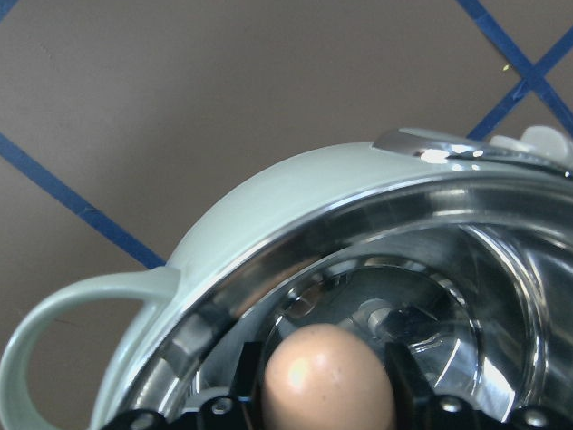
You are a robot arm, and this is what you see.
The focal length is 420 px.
1. In this image, is the surface at (368, 301) over 5 inches away from the camera?
yes
2. need distance the surface at (368, 301) to the surface at (14, 92)
8.7 inches
3. How far off is the surface at (564, 116) from whoever took this picture?
10.2 inches
4. Work out how far the surface at (470, 208) is from the camera's viewpoint.
5.3 inches
5. The surface at (122, 14) — depth?
8.7 inches
6. Would you say the surface at (299, 181) sits under 9.8 inches away from the camera?
yes
7. How far back from the lens is the surface at (135, 179)?
9.4 inches
